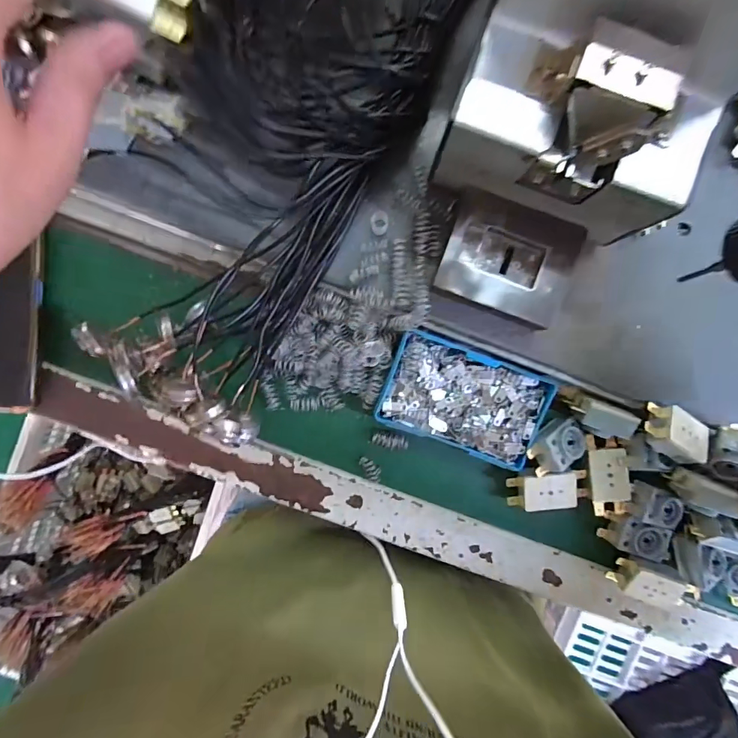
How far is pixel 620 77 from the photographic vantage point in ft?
0.60

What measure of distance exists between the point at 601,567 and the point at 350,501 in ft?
0.66

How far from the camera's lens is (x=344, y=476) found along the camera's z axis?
0.33 metres

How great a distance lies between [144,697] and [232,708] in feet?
0.14

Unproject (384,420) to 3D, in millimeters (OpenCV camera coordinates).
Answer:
(11, 37, 308)

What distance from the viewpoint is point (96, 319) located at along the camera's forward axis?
1.053ft

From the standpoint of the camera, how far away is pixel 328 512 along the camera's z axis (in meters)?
0.33

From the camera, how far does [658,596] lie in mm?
317

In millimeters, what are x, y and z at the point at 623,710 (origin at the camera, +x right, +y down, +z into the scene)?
(331, 443, 556)

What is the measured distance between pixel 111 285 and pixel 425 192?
0.24 metres

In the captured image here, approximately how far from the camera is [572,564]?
1.102ft

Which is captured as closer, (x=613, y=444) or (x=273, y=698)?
(x=273, y=698)

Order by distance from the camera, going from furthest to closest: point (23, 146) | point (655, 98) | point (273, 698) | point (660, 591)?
point (660, 591) → point (273, 698) → point (655, 98) → point (23, 146)

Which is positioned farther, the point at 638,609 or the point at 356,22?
the point at 638,609

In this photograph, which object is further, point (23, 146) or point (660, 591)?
point (660, 591)

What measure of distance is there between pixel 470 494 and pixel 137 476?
74.3cm

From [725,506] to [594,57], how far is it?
0.30 metres

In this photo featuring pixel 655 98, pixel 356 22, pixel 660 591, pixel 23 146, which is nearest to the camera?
pixel 23 146

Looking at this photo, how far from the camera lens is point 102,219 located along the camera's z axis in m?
0.31

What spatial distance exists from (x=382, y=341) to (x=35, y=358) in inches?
9.98

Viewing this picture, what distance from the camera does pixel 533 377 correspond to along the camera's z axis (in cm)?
30.8

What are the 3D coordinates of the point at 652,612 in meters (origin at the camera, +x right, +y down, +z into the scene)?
(0.225, 0.193, 0.339)

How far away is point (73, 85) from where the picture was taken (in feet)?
0.52
